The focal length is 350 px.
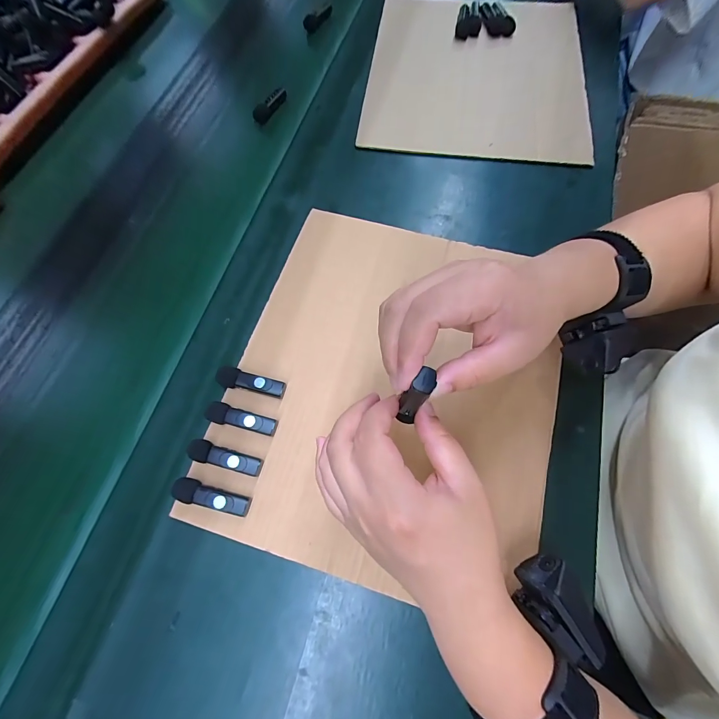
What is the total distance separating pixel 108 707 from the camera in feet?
0.839

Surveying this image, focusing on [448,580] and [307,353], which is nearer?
[448,580]

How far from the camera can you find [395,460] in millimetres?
185

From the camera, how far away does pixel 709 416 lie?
21.0cm

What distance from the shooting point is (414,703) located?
0.254 metres

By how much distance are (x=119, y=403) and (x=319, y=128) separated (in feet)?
1.339

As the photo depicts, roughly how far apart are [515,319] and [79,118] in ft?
2.664

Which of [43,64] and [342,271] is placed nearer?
[342,271]

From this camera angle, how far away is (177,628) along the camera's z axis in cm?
27.3

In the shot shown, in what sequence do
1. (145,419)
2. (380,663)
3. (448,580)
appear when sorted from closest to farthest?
(448,580) < (380,663) < (145,419)

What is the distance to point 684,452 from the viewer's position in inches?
8.66

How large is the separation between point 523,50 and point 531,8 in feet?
0.290

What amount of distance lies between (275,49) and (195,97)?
0.225 m

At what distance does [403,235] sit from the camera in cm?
40.4

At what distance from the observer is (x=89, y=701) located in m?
0.257

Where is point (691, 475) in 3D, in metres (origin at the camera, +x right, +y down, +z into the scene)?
(0.199, 0.069, 0.212)

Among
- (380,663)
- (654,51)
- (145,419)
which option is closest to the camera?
(380,663)

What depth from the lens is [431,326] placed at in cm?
17.8

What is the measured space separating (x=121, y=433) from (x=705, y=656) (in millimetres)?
450

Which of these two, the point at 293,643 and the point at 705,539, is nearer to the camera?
the point at 705,539

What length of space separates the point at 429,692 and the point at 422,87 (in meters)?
0.724

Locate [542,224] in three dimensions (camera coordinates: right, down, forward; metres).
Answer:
(0.209, -0.154, 0.405)

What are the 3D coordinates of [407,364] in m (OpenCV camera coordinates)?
(0.025, 0.002, 0.184)
